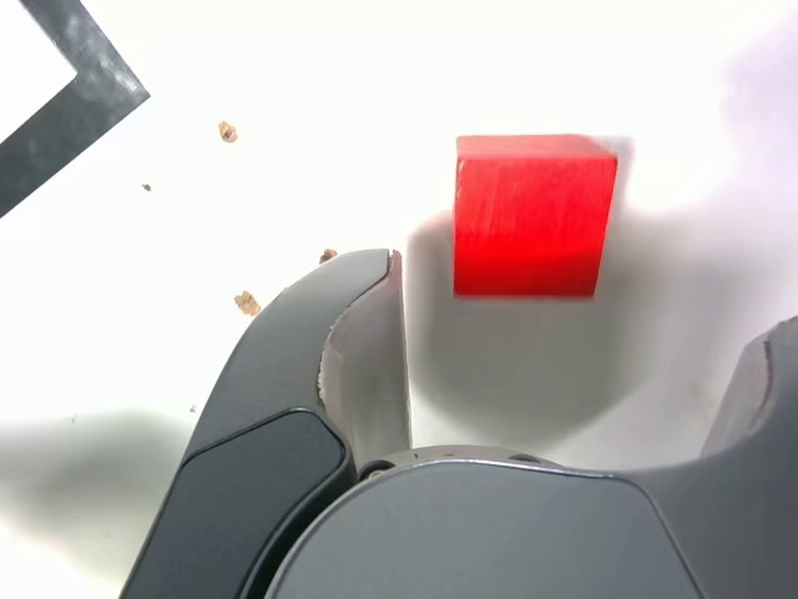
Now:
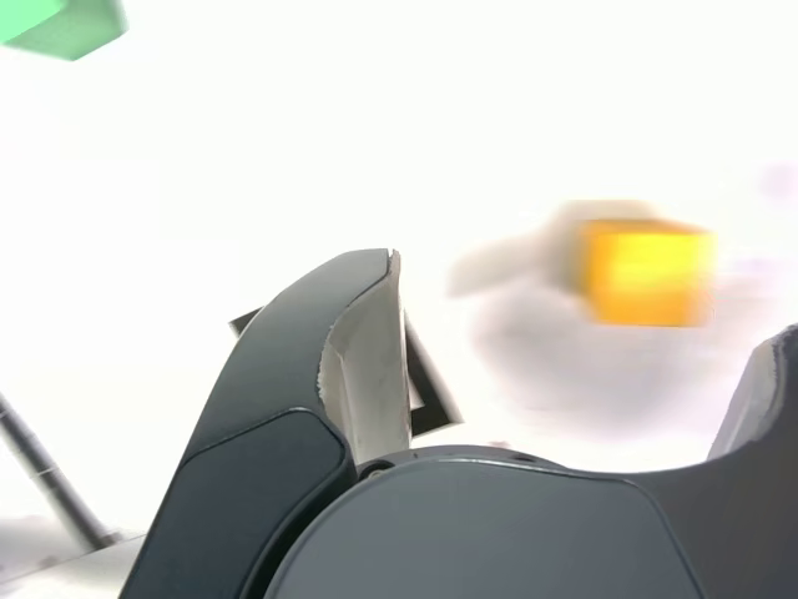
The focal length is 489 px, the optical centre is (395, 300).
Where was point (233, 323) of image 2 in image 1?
out of view
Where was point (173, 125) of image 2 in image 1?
out of view
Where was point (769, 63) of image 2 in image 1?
out of view
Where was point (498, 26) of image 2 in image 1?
out of view
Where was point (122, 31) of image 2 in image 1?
out of view
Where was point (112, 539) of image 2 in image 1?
out of view
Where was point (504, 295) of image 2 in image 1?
out of view
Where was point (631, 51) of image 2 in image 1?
out of view
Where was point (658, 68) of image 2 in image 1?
out of view
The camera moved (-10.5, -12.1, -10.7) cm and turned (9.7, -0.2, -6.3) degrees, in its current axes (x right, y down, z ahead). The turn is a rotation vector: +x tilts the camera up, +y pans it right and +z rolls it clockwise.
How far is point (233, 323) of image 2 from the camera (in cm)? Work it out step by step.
Match in image 1: out of view, so can't triangulate
Estimated depth ≈ 27.7 cm
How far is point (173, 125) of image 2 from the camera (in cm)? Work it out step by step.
Match in image 1: out of view, so can't triangulate
Estimated depth ≈ 24.9 cm
